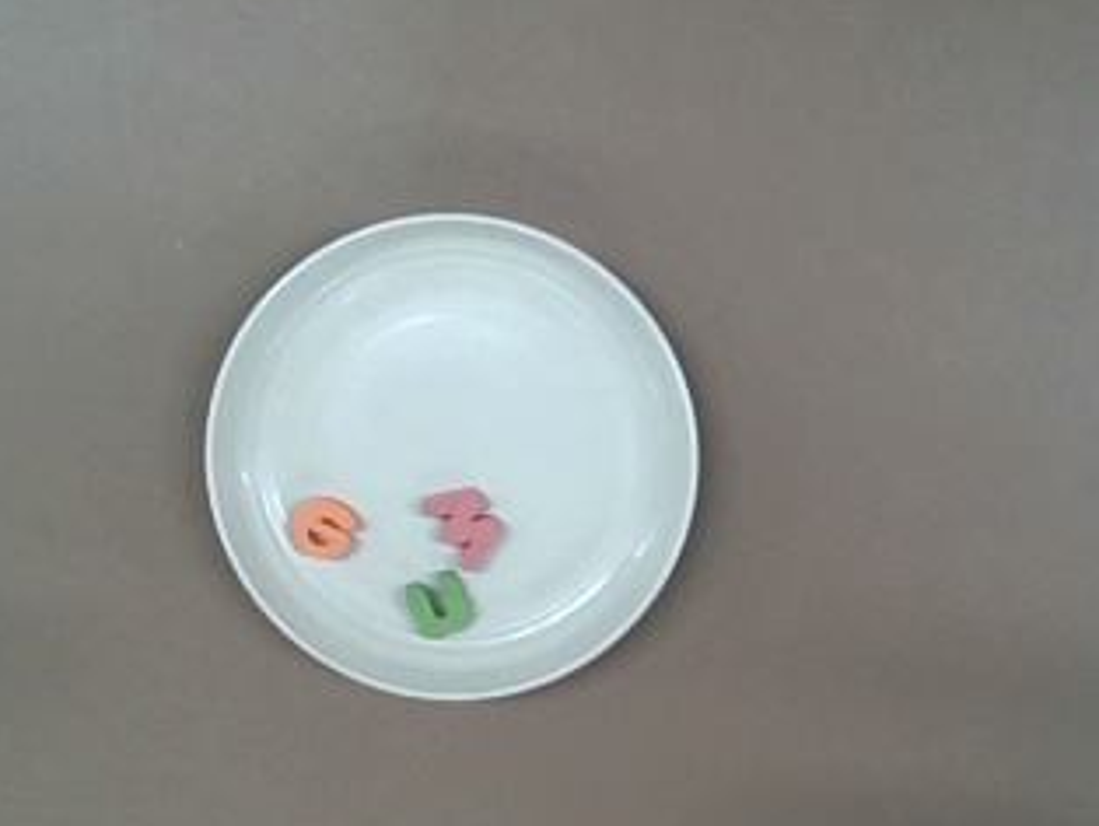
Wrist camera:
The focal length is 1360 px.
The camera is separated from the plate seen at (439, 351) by 22.0 in.
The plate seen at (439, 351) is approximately 7.8 in in width.
